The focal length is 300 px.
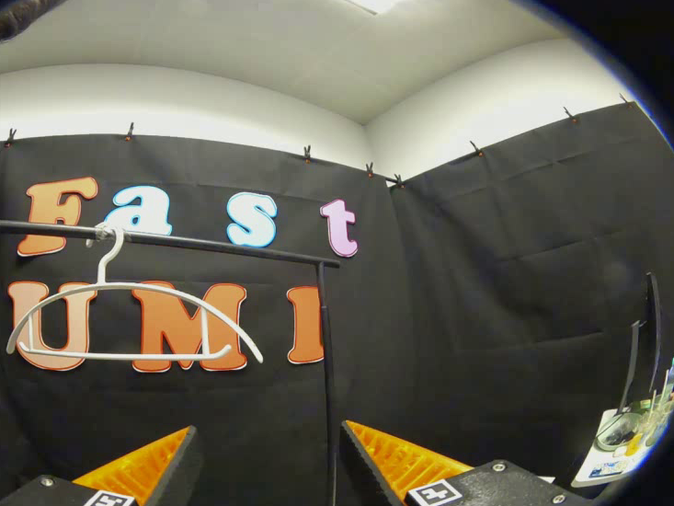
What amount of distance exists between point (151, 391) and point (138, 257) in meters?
0.510

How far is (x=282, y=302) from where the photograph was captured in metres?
1.076

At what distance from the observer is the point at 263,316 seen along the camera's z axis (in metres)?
1.010

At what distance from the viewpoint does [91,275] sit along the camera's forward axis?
68.6cm

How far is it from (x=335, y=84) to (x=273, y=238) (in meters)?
1.936

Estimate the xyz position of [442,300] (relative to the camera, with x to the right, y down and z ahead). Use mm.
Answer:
(514, 234, 1331)

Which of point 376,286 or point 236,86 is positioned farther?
point 236,86

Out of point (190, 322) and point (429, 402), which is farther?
point (429, 402)

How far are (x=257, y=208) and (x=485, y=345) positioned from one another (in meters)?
1.146

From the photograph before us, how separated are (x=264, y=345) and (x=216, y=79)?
225.0 cm

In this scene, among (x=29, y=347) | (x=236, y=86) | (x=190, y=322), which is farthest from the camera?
(x=236, y=86)

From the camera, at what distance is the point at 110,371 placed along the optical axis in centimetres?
63.2

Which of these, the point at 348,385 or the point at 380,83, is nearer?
the point at 348,385

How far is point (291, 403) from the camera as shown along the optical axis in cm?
94.8

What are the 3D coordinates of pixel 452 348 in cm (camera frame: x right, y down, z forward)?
(55.2, 45.6, 121.1)

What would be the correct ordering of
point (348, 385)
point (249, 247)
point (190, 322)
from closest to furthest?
point (249, 247)
point (190, 322)
point (348, 385)

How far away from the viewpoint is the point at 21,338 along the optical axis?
45.6cm

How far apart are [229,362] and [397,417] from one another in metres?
0.884

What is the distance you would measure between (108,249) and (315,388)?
0.953m

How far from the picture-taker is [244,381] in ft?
2.894

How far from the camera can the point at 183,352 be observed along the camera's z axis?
814 mm

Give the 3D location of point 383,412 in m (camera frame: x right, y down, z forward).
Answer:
(0.260, 0.798, 1.155)

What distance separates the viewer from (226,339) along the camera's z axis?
90.7 centimetres
